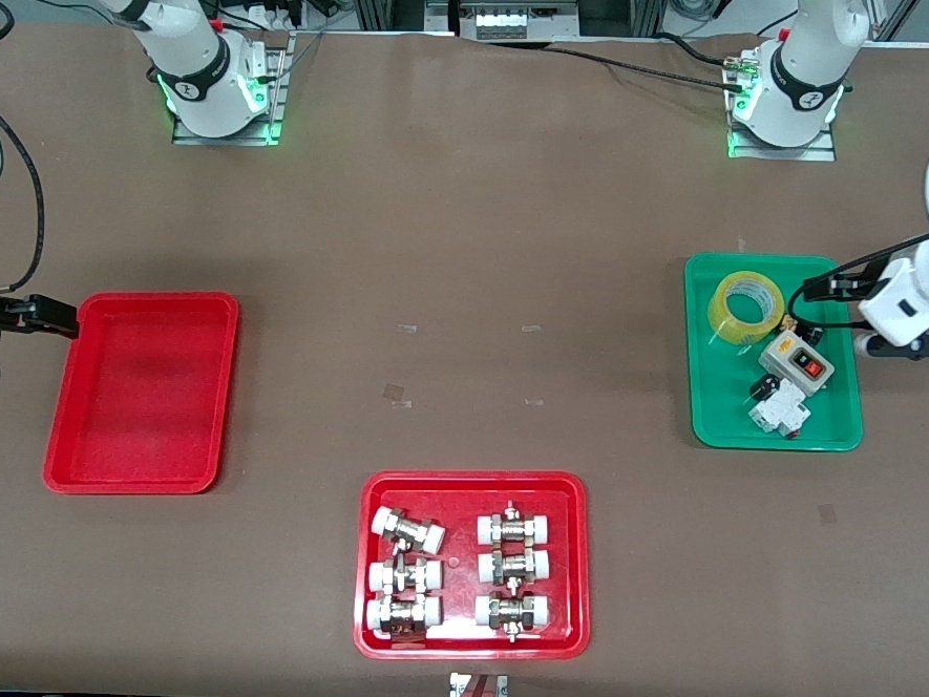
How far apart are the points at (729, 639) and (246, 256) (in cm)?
99.2
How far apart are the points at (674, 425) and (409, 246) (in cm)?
54.4
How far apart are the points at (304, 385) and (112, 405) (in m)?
0.306
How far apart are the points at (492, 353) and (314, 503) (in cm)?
37.0
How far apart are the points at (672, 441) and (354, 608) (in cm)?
54.4
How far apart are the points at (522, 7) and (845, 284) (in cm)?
179.9
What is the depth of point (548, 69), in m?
1.306
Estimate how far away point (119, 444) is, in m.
1.081
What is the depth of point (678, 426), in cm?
109.2
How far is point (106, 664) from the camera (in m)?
0.976
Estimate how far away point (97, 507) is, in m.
1.049
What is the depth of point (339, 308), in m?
1.163
